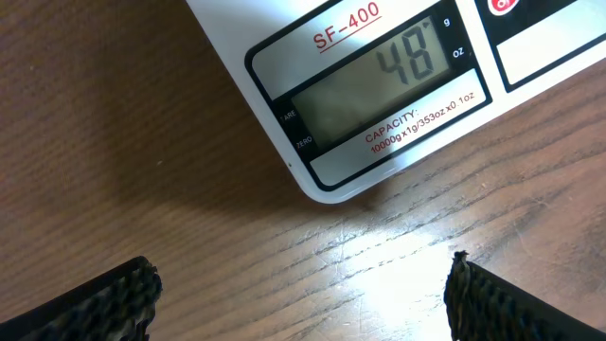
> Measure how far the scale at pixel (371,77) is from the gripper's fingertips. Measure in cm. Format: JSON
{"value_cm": 7}
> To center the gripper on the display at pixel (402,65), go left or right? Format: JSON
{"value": "right"}
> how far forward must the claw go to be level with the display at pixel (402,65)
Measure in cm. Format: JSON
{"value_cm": 4}
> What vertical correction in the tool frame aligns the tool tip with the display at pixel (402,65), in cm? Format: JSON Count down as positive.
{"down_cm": -6}
